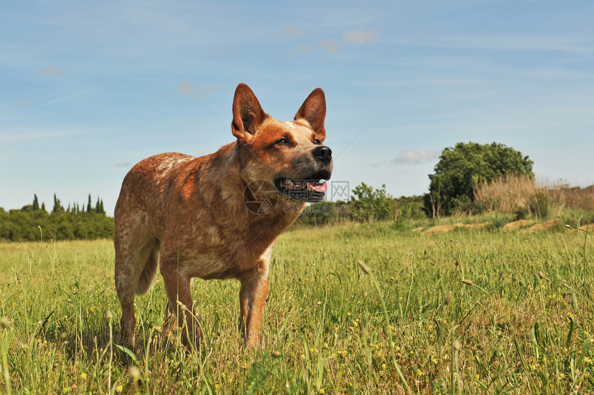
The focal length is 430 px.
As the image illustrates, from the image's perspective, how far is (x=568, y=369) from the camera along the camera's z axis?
8.00 ft

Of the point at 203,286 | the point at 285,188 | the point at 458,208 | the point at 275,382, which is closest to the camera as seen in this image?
the point at 275,382

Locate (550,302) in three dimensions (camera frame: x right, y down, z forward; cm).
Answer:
(228, 95, 385)

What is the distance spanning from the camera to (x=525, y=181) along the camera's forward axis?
771 inches

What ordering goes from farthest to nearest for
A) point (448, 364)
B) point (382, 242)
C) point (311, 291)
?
1. point (382, 242)
2. point (311, 291)
3. point (448, 364)

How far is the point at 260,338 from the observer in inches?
135

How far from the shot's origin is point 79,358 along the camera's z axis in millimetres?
3027

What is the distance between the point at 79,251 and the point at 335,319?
980 centimetres

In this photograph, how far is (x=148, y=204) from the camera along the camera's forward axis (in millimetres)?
4285

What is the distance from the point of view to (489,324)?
3.38 meters

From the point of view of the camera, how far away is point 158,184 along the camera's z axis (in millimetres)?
4258

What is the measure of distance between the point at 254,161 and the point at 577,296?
3.13 meters

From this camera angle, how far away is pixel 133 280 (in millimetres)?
4309

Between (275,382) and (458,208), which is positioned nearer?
(275,382)

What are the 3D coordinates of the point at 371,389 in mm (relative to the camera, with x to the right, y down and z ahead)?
(360, 923, 2051)

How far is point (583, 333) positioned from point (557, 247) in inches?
172

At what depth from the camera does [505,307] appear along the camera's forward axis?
3705 mm

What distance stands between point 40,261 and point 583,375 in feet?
27.4

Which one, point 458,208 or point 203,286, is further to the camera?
point 458,208

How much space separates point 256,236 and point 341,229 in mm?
11946

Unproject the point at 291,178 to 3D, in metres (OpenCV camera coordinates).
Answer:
(-0.05, -0.16, 3.52)

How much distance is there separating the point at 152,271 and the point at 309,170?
86.5 inches

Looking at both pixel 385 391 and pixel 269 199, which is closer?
pixel 385 391
